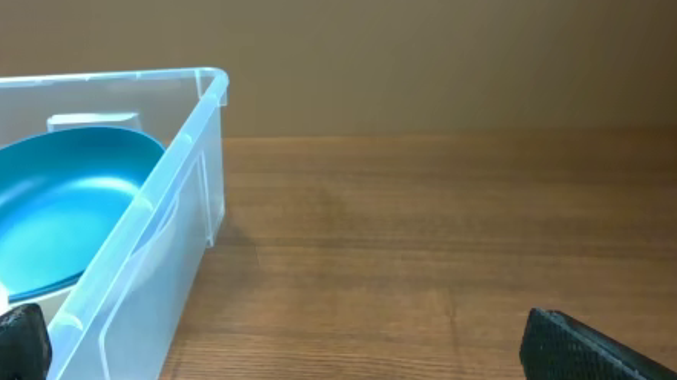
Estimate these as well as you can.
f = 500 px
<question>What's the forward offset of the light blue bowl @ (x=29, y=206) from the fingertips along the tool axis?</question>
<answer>0.303 m.</answer>
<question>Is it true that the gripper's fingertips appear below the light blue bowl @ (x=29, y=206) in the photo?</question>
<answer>Yes.</answer>
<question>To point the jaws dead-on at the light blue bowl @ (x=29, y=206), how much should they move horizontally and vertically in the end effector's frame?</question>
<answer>0.240 m to the left / 0.156 m down.</answer>
